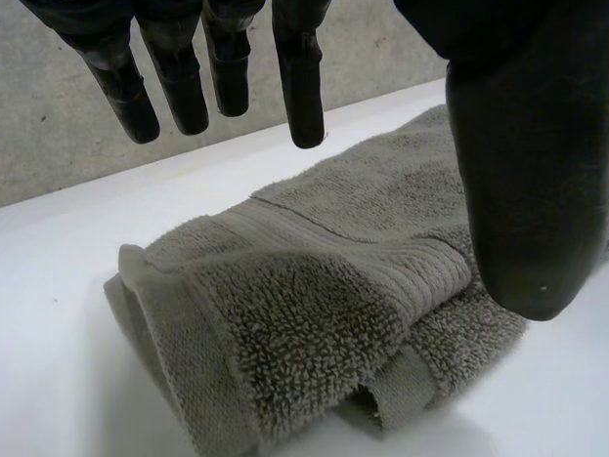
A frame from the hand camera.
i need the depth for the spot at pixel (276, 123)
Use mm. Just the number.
708
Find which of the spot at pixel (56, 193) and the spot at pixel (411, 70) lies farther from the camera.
spot at pixel (411, 70)
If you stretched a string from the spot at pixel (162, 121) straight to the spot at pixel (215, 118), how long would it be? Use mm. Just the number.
86
